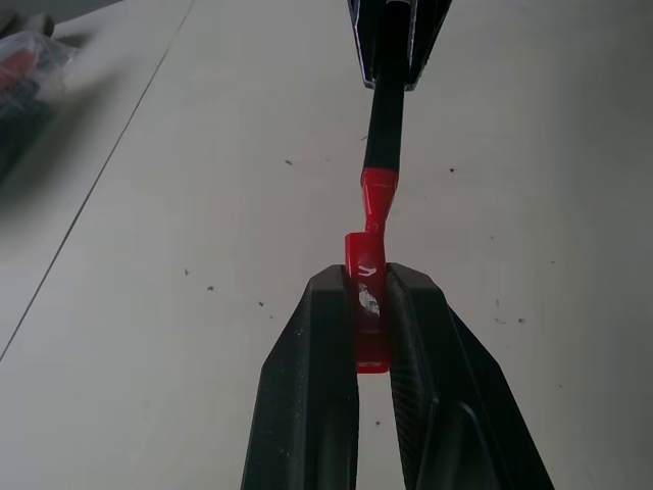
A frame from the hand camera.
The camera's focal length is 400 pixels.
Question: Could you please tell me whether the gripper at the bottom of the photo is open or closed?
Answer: Closed on an object

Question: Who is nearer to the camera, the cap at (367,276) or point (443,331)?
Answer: Point (443,331).

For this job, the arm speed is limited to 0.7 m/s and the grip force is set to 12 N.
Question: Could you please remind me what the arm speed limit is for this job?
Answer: The arm speed limit is 0.7 m/s.

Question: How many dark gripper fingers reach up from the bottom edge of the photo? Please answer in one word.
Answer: Two

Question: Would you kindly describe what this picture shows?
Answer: Above a pale, speckled surface, a dark gripper holds a small red piece that meets the red tip of a slim black object coming down from the top, with a clear plastic bag partly in view at the upper left.

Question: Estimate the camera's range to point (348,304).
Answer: ~7.5 cm.

